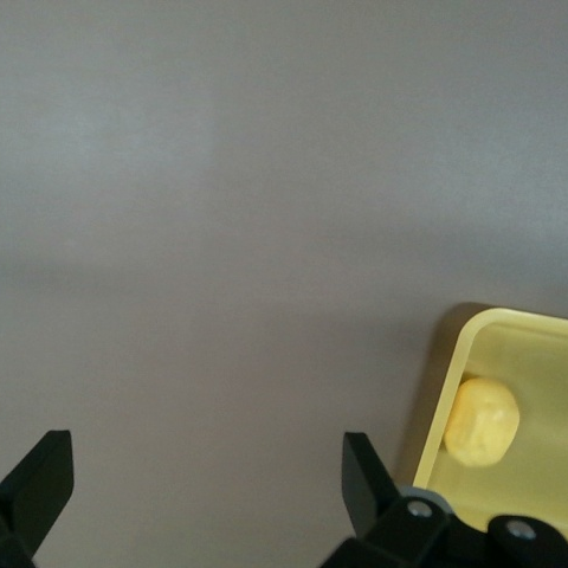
What is the length of the potato at column 482, row 420 at its widest or tallest, whichever is longer?
Options: 54 mm | 89 mm | 146 mm
-> 89 mm
